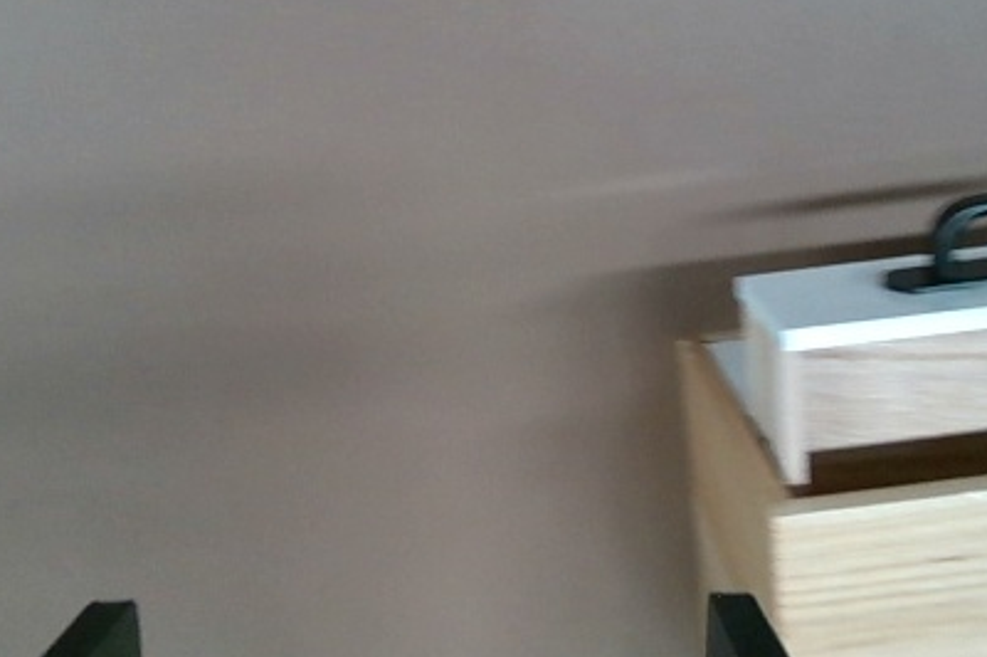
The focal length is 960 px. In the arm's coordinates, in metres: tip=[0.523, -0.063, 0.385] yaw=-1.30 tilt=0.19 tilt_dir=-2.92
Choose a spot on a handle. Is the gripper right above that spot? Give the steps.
Handle: pixel (943, 272)
Going straight down, the gripper lands at: (476, 167)
Error right in the picture ≈ 0.202 m
Error up in the picture ≈ -0.021 m
Picture right, in the arm's axes = (cos(yaw), sin(yaw)) = (cos(-1.30), sin(-1.30)) = (0.267, -0.964)
Picture up, in the arm's axes = (-sin(yaw), cos(yaw)) = (0.964, 0.267)
Move = error right * picture right + error up * picture up = 0.202 * (0.267, -0.964) + (-0.021) * (0.964, 0.267) = (0.034, -0.200) m
New position = tip + move = (0.523, -0.063) + (0.034, -0.200) = (0.557, -0.263) m
Distance to move = sqrt(0.034^2 + (-0.200)^2) = 0.203 m
Lined up (within 0.02 m)? 0.203 >= 0.02, so no
